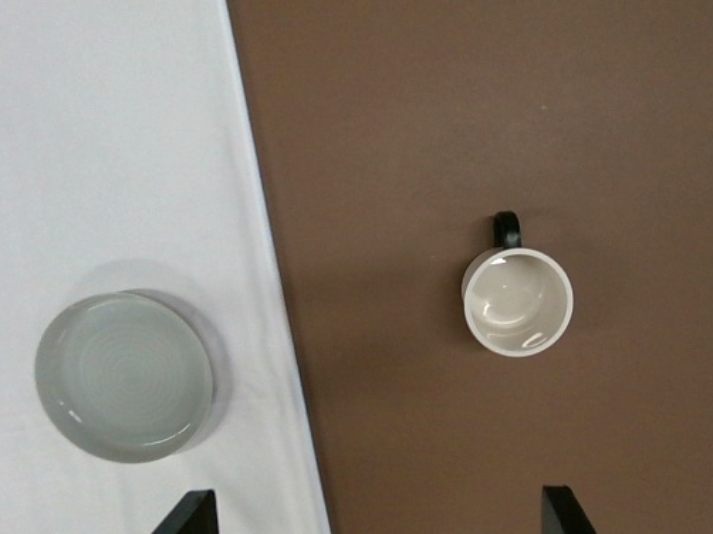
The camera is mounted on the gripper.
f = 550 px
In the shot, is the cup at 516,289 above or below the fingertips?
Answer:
above
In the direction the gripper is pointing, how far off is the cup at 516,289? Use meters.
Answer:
0.393 meters
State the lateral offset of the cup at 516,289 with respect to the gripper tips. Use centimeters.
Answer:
right 11.4 centimeters
